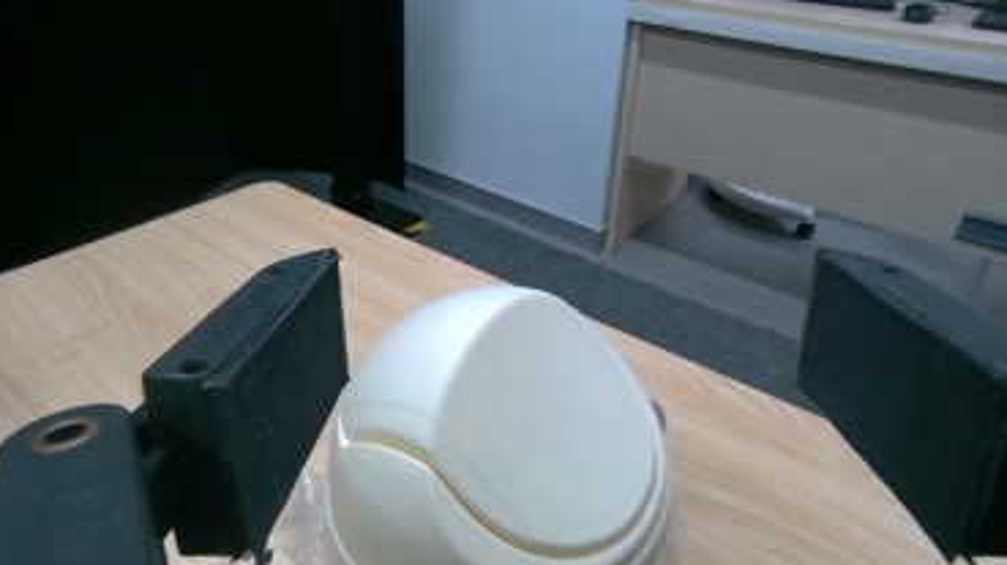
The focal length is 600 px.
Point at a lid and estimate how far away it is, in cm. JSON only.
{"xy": [506, 448], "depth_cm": 18.8}
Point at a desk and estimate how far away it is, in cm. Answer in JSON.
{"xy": [871, 66], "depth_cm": 116.8}
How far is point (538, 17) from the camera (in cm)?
157.1
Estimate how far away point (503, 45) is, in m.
1.67
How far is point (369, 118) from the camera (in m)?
1.77
